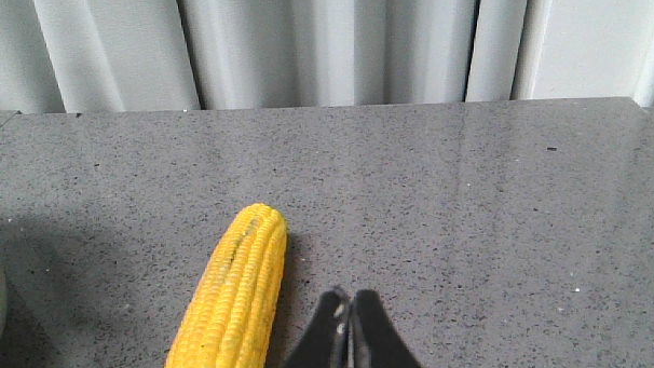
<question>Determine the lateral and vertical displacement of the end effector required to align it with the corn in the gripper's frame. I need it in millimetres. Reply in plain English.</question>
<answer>64 mm to the left and 101 mm down, then it's aligned.</answer>
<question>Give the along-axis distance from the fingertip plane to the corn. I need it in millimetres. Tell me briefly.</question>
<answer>About 118 mm, forward only.</answer>
